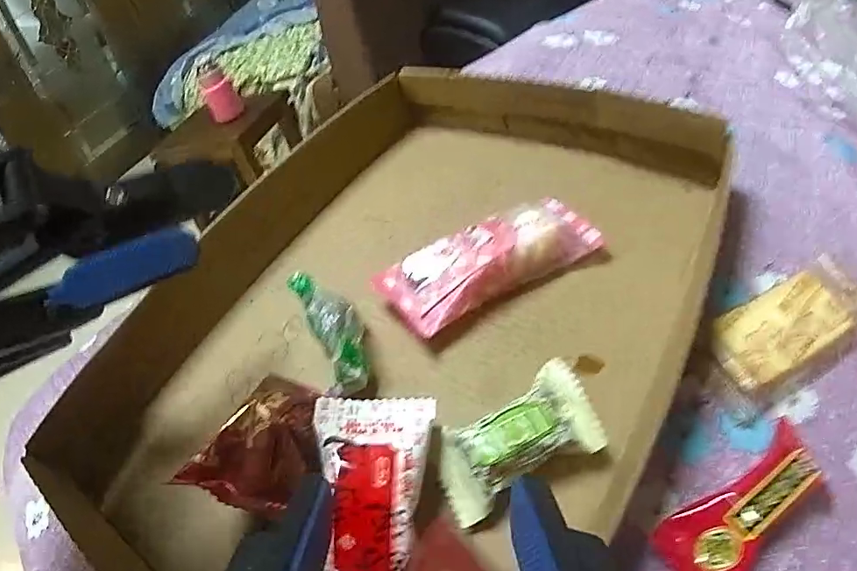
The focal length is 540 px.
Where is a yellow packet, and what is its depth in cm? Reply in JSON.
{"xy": [791, 329], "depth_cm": 17.1}
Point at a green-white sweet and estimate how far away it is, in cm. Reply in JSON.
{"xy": [524, 430], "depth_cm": 16.3}
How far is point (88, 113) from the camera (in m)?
2.30
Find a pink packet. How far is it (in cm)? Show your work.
Location: (489, 264)
Edge pixels: (470, 227), (505, 295)
Span in pixels = √((505 - 470)² + (295 - 227)²) = 76 px
True span ≈ 3.2 cm
Depth = focal length × true span / span in pixels = 540 × 3.2 / 76 = 22.7 cm
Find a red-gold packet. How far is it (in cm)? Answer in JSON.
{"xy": [743, 518], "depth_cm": 13.4}
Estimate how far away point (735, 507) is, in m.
0.14
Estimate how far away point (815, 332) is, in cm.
16.8
